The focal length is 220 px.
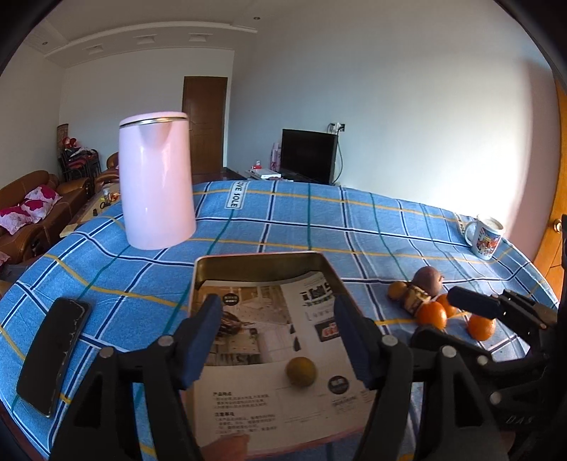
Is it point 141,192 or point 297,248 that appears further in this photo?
point 297,248

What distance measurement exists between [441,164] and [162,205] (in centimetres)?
143.2

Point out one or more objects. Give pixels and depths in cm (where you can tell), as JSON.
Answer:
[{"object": "pink kettle", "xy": [156, 184], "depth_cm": 27.9}, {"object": "printed mug", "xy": [486, 236]}, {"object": "pink metal tray", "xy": [259, 259], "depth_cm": 24.9}, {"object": "spotted banana", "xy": [415, 300], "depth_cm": 21.9}, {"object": "black phone", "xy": [53, 355]}, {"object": "brown round fruit", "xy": [429, 280], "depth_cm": 23.0}]

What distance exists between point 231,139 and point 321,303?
4.216 meters

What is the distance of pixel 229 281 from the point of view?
0.848ft

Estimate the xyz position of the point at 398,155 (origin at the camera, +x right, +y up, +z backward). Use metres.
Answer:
(0.832, 0.600, -1.239)

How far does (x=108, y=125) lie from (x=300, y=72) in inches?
131.36

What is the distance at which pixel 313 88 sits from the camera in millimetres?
1732

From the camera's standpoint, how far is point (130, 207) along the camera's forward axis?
282 mm

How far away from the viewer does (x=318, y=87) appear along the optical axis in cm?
166.6

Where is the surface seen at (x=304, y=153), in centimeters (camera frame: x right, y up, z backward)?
(24.5, 80.1, -182.8)

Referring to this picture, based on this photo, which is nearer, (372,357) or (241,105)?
(372,357)

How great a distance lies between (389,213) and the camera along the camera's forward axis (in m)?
0.457

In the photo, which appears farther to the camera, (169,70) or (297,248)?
(169,70)

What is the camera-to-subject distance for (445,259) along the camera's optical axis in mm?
352

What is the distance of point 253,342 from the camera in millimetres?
191

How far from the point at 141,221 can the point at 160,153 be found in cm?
11.1

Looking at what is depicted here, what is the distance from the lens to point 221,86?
133.41 inches
